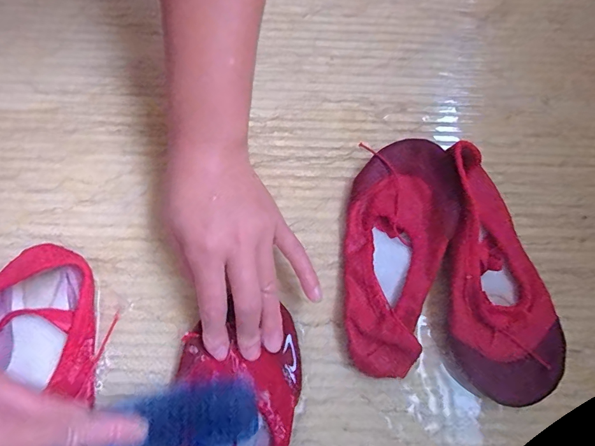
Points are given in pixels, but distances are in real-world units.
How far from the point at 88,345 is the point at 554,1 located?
48.2 cm

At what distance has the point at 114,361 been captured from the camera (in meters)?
0.297

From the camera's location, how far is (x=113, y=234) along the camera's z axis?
322 millimetres

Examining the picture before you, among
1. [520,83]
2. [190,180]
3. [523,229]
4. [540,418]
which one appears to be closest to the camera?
[190,180]

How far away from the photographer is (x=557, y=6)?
37.7cm

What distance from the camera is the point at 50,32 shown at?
37.1 centimetres

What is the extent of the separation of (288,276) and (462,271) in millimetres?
123

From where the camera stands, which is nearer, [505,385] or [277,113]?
[505,385]

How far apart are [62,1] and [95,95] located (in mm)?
108

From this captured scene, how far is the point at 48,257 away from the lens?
302 mm

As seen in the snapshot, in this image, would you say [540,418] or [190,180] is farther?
[540,418]

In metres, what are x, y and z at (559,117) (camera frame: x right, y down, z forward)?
(0.222, -0.089, 0.354)

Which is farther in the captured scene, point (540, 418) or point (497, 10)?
point (497, 10)

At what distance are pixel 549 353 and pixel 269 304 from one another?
194 millimetres

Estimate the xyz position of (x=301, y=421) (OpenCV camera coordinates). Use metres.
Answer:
(0.003, 0.138, 0.290)

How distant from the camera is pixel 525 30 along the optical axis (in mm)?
373

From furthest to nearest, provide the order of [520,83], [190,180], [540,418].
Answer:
[520,83] → [540,418] → [190,180]

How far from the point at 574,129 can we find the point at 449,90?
10.7cm

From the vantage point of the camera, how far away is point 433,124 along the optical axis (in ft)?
1.147

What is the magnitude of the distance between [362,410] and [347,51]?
29.4cm

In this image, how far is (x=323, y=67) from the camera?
0.364m

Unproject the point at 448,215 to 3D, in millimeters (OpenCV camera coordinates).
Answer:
(109, -5, 302)

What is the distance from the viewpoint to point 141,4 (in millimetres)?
374
